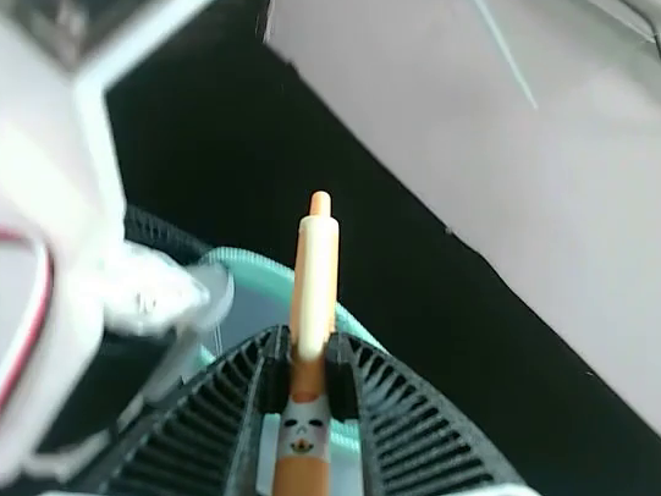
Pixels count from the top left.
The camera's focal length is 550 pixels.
what depth is the pale wall at (529, 210) at
Round it.
45 cm

How far from the camera would you say pixel (601, 5) is? Round it.
34 cm

What's the range from the camera to pixel (177, 407)? Round it.
10 cm

Camera distance of pixel (357, 95)? Round it.
57 cm

I'm trying to tell which is farther from the camera, pixel (605, 258) or pixel (506, 247).
Pixel (506, 247)

